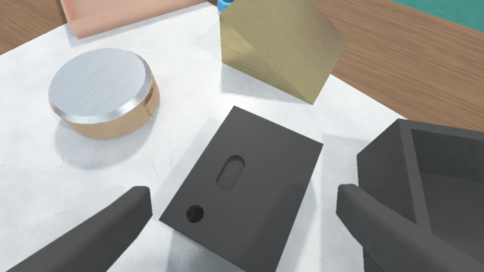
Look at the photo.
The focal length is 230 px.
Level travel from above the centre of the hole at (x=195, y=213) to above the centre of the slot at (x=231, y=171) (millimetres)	35 mm
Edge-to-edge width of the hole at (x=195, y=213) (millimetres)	11 mm
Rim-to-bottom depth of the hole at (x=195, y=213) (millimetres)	12 mm
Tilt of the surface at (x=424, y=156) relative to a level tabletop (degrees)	90°
